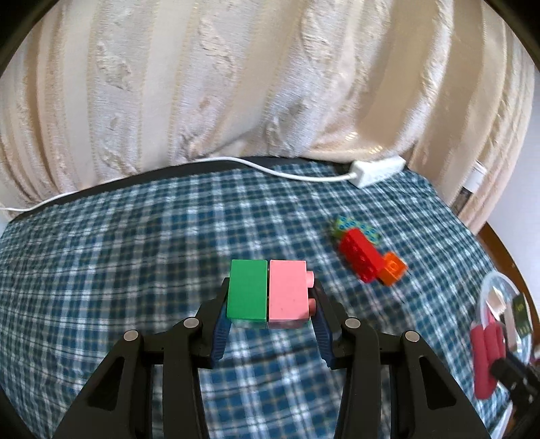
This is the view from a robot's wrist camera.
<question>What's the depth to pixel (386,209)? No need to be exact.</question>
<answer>33 centimetres.</answer>
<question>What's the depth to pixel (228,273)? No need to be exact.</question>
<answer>22 centimetres.</answer>
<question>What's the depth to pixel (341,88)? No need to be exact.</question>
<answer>28 centimetres.</answer>
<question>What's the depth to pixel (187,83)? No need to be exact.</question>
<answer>25 centimetres.</answer>
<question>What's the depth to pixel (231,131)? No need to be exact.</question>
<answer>32 centimetres.</answer>
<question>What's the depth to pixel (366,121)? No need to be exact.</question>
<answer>35 centimetres.</answer>
